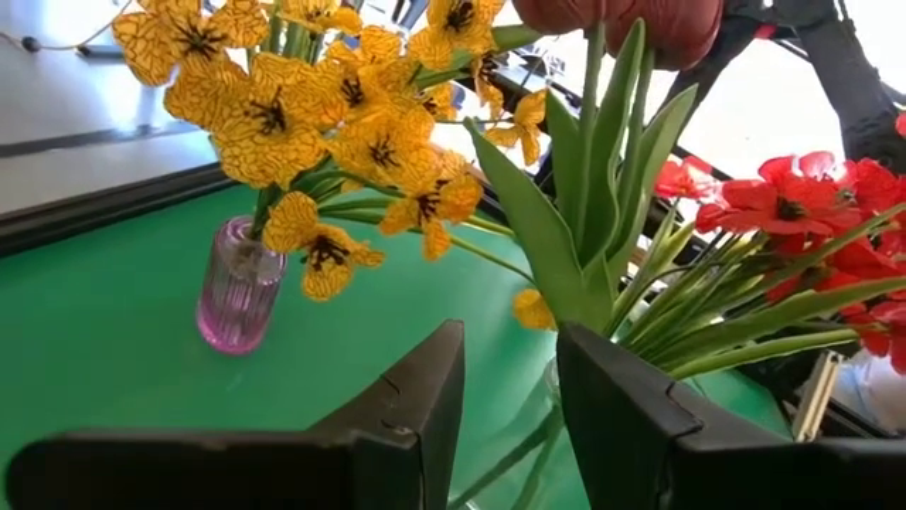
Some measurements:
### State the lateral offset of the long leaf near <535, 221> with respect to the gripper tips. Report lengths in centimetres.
Right by 1.3 centimetres.

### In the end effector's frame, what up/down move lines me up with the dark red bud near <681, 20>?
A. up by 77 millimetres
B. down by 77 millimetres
A. up by 77 millimetres

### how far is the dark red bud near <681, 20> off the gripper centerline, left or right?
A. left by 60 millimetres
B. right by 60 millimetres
B. right by 60 millimetres

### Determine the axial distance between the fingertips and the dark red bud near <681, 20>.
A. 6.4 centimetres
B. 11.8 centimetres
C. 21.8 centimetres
A. 6.4 centimetres

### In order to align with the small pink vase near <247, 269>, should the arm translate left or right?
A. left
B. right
A. left

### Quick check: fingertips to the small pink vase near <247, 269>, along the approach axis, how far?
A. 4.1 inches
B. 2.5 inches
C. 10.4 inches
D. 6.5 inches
D. 6.5 inches

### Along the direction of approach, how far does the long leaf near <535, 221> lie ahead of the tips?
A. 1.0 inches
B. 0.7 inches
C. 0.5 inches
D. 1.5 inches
D. 1.5 inches

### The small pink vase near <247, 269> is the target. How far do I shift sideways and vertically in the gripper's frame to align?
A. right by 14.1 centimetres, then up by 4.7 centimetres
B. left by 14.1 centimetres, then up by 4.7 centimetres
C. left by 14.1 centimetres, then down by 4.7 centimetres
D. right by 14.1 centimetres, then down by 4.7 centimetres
C. left by 14.1 centimetres, then down by 4.7 centimetres

